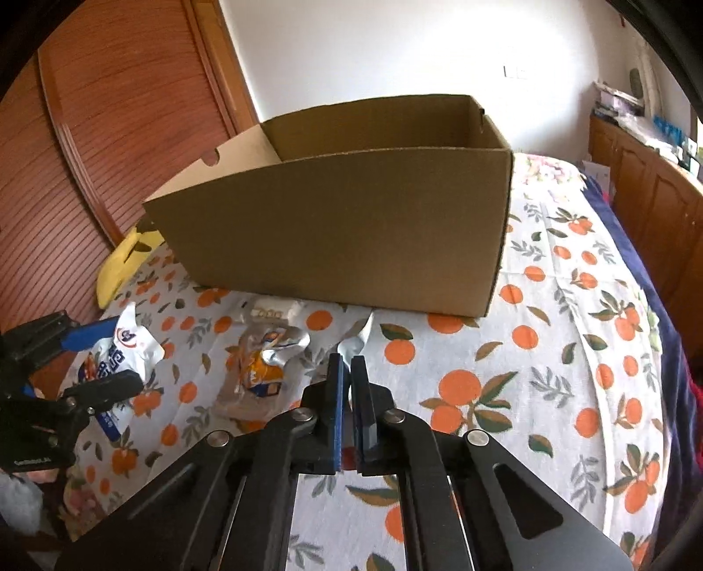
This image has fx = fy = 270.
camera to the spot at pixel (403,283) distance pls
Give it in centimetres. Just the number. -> 17.6
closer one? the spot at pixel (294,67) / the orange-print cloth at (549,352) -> orange-print cloth at (549,352)
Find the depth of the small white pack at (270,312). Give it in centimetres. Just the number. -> 20.9
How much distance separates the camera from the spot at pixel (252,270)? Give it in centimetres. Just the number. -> 22.1
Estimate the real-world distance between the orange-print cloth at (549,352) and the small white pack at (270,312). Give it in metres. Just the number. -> 0.212
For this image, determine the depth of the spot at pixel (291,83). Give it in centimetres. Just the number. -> 154.0
